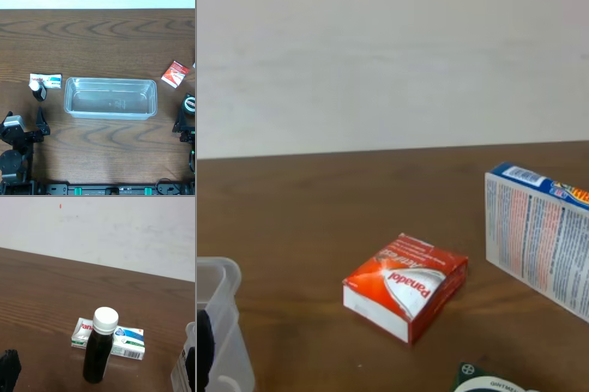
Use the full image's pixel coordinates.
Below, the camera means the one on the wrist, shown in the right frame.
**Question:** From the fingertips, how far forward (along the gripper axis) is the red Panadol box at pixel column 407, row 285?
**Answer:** 17.4 cm.

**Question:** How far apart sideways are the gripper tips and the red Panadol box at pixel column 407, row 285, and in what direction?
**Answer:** 0.1 cm to the right.

